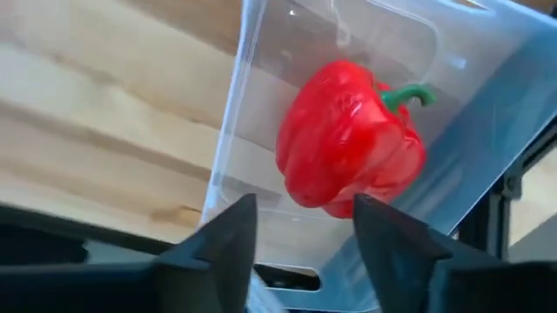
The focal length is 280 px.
Prompt: In the camera image, with column numbers increasing leftward, does the green stem at 424,95 have a smaller or larger column number than the gripper? Answer in JSON.
Response: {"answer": "smaller"}

Prompt: A helper must lay a rope straight from the camera to one object. Which requires the longest rope, the green stem at 424,95 or the red pepper at 351,150? Answer in JSON.
Response: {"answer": "the green stem"}

